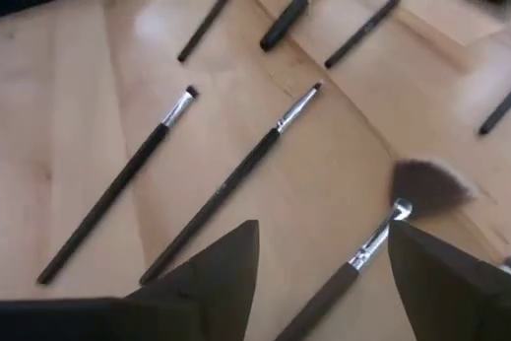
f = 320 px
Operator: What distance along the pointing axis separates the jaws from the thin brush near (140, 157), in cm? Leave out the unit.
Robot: 8.5
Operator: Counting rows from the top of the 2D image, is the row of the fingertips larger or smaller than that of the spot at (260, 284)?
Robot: smaller
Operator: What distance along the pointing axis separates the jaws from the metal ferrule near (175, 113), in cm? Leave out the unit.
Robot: 11.4
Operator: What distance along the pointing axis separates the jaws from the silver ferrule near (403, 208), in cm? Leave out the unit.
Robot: 4.0
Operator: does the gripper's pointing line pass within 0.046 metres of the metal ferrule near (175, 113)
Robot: no
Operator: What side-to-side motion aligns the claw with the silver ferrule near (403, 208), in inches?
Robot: 1.6 right
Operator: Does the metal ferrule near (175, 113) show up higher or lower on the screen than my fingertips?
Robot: higher
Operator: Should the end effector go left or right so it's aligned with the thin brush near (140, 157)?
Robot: left
